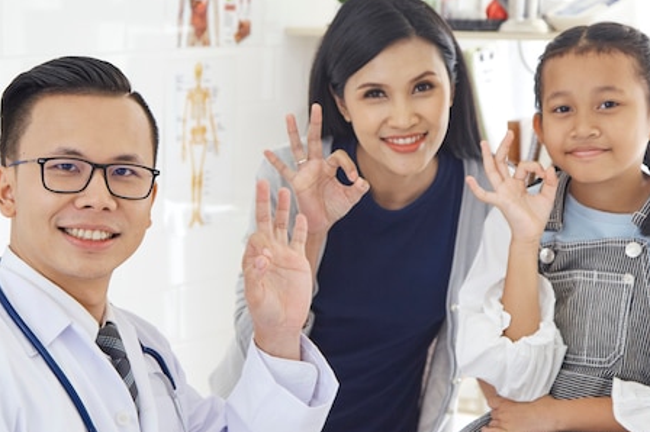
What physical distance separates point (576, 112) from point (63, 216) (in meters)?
0.86

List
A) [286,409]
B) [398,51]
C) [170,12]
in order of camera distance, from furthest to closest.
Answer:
[170,12] → [398,51] → [286,409]

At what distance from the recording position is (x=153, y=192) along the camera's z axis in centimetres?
149

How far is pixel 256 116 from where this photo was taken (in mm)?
3547

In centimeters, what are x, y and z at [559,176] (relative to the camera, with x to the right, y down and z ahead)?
(38, -6, 201)

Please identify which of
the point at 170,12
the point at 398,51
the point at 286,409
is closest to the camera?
the point at 286,409

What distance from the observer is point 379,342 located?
2.23 meters

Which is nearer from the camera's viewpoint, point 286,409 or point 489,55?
point 286,409

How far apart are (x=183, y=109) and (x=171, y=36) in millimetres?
194

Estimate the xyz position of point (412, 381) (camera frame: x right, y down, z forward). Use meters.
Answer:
(0.16, 0.31, 2.31)

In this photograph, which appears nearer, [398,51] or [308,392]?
[308,392]

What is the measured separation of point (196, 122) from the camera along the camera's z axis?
3.32 meters

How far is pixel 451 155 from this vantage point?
2272mm

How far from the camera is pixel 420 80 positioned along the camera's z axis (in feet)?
6.82

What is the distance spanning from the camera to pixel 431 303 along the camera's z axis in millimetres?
2196

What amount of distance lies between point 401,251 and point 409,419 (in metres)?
0.34

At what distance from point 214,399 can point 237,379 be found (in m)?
0.53

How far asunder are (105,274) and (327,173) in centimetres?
72

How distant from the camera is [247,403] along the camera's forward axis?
1666mm

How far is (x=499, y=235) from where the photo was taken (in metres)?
2.00

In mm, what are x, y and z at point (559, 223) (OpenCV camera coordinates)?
(369, 13, 1948)

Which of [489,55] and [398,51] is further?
[489,55]

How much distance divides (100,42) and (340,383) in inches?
45.5
